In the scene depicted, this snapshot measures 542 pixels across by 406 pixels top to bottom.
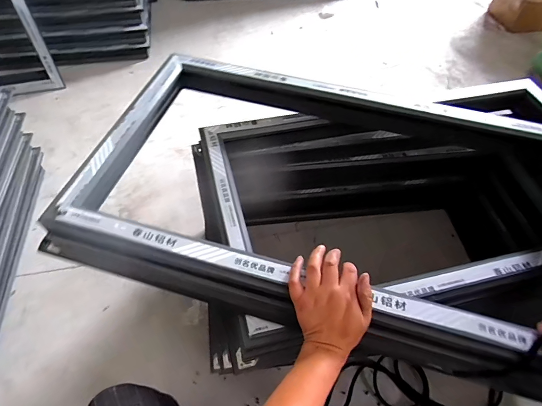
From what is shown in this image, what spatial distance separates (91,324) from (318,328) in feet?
2.722

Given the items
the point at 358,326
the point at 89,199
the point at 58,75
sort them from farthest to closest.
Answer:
the point at 58,75, the point at 89,199, the point at 358,326

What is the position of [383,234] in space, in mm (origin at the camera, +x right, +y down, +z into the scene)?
(407, 120, 1259)

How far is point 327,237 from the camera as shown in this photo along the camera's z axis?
1.207 metres

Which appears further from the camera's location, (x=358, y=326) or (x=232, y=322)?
(x=232, y=322)

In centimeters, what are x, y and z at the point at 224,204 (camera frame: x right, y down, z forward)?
(-8.9, 0.6, 64.9)

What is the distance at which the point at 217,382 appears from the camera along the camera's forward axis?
888 mm

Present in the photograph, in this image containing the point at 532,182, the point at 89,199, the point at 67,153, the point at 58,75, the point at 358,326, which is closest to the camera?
the point at 358,326

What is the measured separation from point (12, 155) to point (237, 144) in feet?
2.538

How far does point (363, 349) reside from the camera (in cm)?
90.6

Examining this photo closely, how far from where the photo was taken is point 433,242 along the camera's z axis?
1.233 metres

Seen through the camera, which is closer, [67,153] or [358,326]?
[358,326]

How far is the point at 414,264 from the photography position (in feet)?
4.107

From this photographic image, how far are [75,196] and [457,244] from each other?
3.835 ft

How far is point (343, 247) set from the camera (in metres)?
1.250

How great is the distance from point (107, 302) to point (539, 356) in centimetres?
104.1

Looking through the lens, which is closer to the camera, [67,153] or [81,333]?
[81,333]

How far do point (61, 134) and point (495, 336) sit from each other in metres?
1.596

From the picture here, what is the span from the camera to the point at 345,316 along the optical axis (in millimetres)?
436

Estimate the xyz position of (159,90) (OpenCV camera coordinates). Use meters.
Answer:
(-0.237, -0.235, 0.744)

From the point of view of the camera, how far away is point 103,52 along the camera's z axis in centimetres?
166.9

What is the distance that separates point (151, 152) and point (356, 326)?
1.187 m

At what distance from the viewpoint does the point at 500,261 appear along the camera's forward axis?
0.594 m
